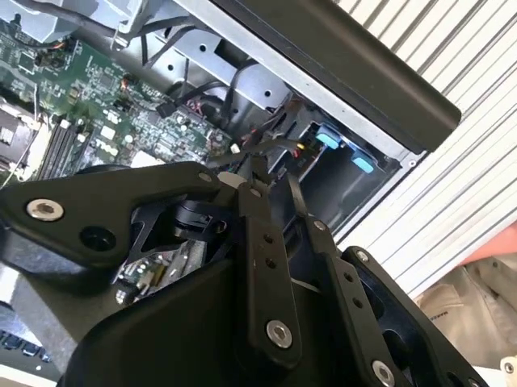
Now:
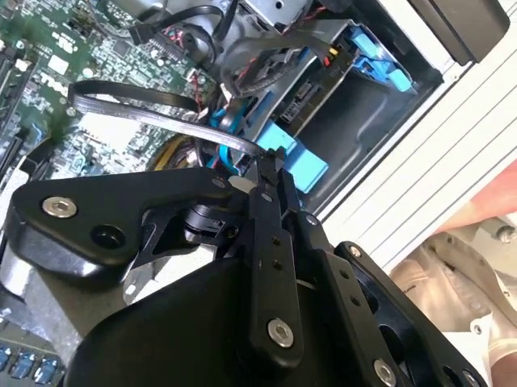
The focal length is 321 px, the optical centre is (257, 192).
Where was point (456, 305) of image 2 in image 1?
[491, 338]
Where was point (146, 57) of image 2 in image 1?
[173, 123]
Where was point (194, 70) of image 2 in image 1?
[211, 131]
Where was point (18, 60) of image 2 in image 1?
[79, 135]
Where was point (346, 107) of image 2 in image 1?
[339, 166]
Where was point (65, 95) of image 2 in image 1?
[113, 154]
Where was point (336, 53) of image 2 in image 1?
[303, 147]
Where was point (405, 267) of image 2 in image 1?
[438, 291]
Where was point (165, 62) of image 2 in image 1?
[188, 126]
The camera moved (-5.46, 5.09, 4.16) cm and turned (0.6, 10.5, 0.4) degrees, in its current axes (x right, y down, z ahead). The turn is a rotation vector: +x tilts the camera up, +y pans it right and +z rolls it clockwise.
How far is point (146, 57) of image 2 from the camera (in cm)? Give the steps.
Same point in image 1: (173, 123)
Lens distortion: small
Without the rotation = (173, 123) rotated by (-0.6, -10.5, -0.4) degrees = (106, 123)
Parallax in y = 123 - 57 = 66 px
Pixels from centre = 123 - 192 = -69 px
Depth = (focal length * move down - pixels from centre * move ahead) / parallax = (321 * 5.09 - (-69) * 4.16) / 66 = (1633.89 - (-287.04)) / 66 = 1920.93 / 66 = 29.1 cm
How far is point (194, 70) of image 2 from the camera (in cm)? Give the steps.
Same point in image 1: (211, 131)
Lens distortion: small
Without the rotation = (211, 131) rotated by (-0.6, -10.5, -0.4) degrees = (148, 132)
Parallax in y = 132 - 70 = 62 px
Pixels from centre = 132 - 192 = -60 px
Depth = (focal length * move down - pixels from centre * move ahead) / parallax = (321 * 5.09 - (-60) * 4.16) / 62 = (1633.89 - (-249.6)) / 62 = 1883.49 / 62 = 30.4 cm
